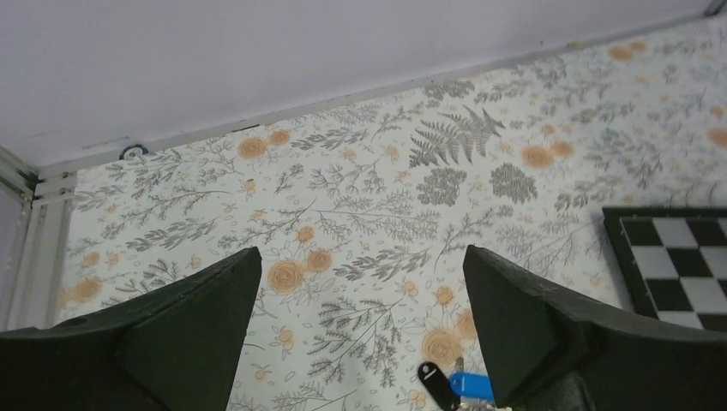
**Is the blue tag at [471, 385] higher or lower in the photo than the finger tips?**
lower

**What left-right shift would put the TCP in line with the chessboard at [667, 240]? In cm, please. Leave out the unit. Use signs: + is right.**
+33.2

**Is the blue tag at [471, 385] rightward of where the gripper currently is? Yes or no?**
yes

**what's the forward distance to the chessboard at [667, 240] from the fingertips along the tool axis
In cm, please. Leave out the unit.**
14.9

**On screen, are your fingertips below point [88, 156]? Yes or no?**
yes

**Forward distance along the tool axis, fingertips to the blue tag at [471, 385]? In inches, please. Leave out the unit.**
0.4

